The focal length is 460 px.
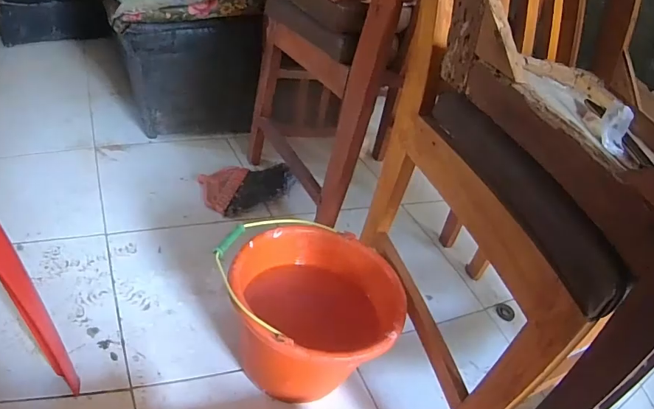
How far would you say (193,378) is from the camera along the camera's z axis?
0.69 m

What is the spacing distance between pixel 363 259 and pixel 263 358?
8.90 inches

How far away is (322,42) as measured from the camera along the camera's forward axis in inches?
32.96

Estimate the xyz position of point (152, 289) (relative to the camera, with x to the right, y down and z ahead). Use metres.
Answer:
(-0.332, 0.164, 0.816)

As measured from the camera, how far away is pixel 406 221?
47.67 inches

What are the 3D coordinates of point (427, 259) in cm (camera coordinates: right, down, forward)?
(25.8, 13.1, 112.5)

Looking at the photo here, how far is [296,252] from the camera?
2.357ft

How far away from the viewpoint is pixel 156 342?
0.72 m

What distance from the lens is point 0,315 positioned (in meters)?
0.65

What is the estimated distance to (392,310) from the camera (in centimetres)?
69.1

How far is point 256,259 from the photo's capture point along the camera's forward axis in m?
0.69

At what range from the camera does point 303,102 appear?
137.7 centimetres

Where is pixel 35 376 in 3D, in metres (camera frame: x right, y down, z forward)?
(-0.457, 0.282, 0.586)

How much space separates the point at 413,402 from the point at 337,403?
0.14 metres

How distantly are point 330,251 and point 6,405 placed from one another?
0.59 m
